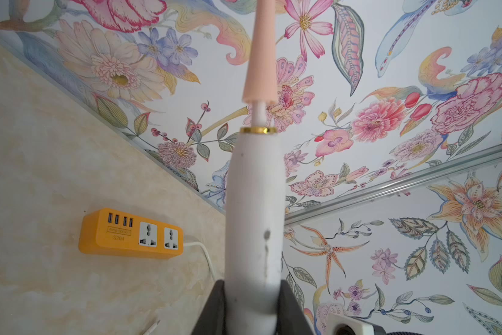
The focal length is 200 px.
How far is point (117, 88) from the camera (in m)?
0.332
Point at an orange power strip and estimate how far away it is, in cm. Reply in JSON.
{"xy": [117, 232], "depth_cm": 27.3}
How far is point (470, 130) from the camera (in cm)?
55.6
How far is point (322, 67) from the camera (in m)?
0.360
